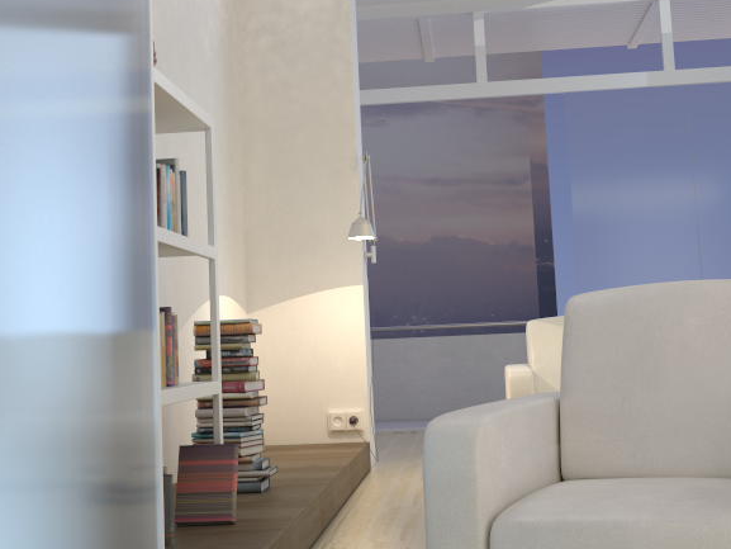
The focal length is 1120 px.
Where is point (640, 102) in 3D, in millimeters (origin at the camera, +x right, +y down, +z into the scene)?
(2271, -1424, 9228)

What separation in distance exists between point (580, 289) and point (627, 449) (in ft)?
21.4

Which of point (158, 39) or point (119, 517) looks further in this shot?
point (158, 39)

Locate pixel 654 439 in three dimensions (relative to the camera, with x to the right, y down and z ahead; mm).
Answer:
(698, 397, 2746)

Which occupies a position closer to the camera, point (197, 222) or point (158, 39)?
point (158, 39)

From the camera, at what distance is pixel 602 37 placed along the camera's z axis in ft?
34.3

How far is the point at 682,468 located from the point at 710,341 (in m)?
0.32

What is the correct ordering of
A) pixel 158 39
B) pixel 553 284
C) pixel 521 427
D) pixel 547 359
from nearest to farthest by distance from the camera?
pixel 521 427, pixel 158 39, pixel 547 359, pixel 553 284

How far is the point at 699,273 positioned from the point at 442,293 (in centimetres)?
635

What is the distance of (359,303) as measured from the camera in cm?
673

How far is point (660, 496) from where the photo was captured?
2373 millimetres

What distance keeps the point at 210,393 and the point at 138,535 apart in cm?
161

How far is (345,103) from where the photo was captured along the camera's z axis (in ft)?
22.3

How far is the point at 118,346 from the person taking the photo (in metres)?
2.08

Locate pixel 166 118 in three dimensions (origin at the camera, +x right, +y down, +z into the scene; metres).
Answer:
(-0.67, -0.52, 3.75)

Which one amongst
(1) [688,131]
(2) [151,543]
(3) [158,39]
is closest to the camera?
(2) [151,543]

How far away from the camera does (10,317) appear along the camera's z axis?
62.7 inches

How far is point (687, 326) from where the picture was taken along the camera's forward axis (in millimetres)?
2808

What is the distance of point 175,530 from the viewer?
368 centimetres

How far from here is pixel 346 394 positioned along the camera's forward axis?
6707 mm

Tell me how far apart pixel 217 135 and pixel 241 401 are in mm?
2064

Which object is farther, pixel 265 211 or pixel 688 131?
pixel 688 131

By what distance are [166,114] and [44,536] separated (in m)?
2.20
